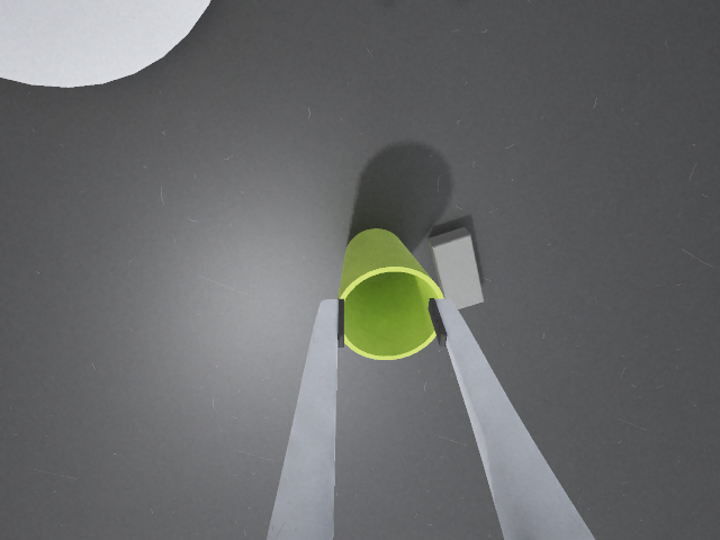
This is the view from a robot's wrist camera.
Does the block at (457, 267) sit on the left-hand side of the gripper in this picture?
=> no
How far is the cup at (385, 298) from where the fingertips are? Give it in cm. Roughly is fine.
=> Around 16 cm to the cup at (385, 298).
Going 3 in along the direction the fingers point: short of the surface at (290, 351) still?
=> yes
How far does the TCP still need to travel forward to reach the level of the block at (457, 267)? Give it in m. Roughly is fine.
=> 0.15 m.
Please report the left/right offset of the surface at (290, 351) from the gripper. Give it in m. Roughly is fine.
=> 0.06 m to the left or so.
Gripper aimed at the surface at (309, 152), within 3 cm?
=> no
